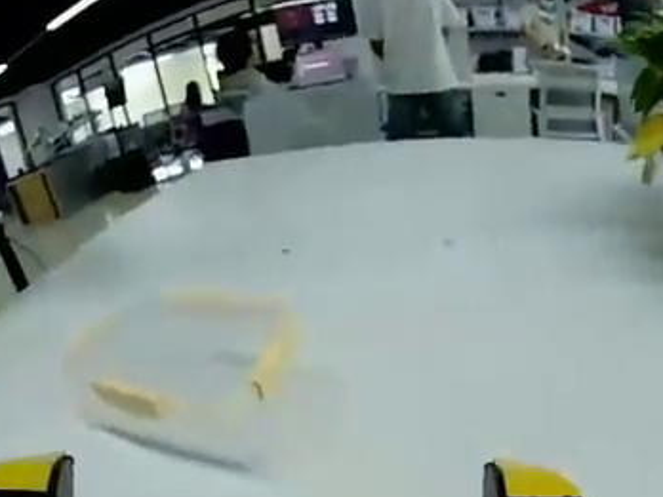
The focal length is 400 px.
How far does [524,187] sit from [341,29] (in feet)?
9.670

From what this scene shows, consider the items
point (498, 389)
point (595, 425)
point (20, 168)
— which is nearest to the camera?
point (595, 425)

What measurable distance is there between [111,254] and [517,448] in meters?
0.695

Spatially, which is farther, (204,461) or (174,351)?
(174,351)

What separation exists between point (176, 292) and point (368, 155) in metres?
0.604

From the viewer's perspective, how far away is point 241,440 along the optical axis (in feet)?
0.866

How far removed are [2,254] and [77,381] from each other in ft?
1.986

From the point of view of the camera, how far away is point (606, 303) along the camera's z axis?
333 mm

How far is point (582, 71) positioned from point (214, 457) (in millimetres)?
3109

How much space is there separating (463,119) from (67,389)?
2.638m

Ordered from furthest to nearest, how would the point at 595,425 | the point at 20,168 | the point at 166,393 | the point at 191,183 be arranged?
the point at 20,168, the point at 191,183, the point at 166,393, the point at 595,425

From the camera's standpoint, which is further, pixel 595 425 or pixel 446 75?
pixel 446 75

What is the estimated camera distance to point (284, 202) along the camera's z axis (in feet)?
2.355

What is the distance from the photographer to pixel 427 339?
33.7cm

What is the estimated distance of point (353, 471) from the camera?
9.12 inches

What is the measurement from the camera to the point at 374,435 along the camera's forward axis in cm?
25.7

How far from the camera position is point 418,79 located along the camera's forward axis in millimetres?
2268

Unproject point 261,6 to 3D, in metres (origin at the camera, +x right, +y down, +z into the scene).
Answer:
(-0.829, -3.432, 4.910)

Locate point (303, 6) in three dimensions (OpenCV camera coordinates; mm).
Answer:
(-149, -2017, 2931)

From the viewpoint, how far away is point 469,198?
60.7 centimetres

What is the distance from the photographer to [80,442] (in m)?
0.267

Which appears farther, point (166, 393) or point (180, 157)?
point (180, 157)

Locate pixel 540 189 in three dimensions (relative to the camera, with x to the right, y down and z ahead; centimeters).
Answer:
(34.9, -10.3, 60.7)
